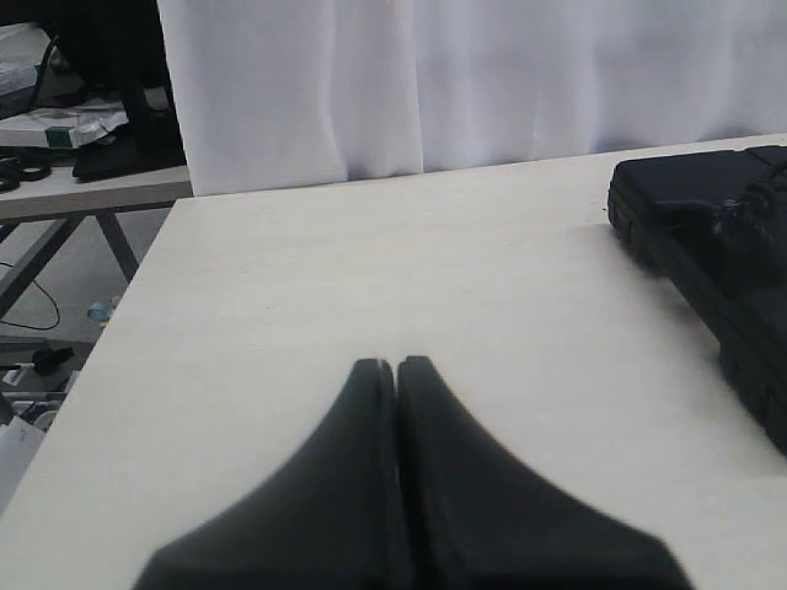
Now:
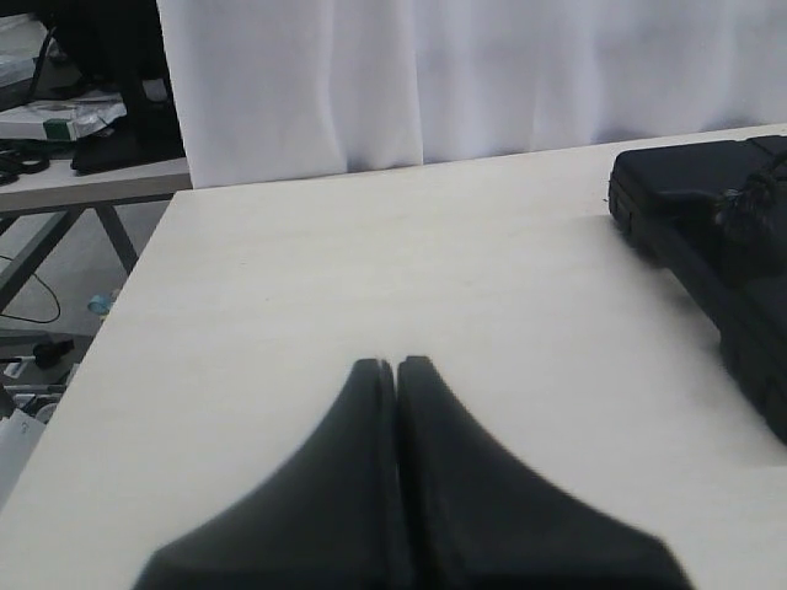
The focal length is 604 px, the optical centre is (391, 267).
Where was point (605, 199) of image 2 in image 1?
[604, 209]
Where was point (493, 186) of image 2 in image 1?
[493, 194]
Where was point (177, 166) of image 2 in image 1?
[178, 174]
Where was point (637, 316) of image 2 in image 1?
[636, 325]
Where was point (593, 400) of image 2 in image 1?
[592, 409]
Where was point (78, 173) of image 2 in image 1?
[79, 181]
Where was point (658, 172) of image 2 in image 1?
[657, 182]
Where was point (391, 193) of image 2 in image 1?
[391, 201]
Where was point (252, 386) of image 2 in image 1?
[252, 395]
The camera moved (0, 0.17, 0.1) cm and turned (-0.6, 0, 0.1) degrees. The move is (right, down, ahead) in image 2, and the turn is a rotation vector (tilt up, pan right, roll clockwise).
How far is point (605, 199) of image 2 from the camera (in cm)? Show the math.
Same point in image 1: (604, 209)
Lens distortion: small
Without the rotation = (604, 209) rotated by (0.6, 0, -0.1) degrees = (604, 202)
Shift in y = 202 − 199 = 3 px, too small to triangulate
Depth by eye ≈ 56.8 cm
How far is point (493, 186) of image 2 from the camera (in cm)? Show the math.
Same point in image 1: (493, 194)
Lens distortion: small
Without the rotation = (493, 194) rotated by (0.6, 0, -0.1) degrees = (493, 187)
Shift in y = 187 − 186 = 1 px, too small to triangulate
Depth by eye ≈ 61.6 cm
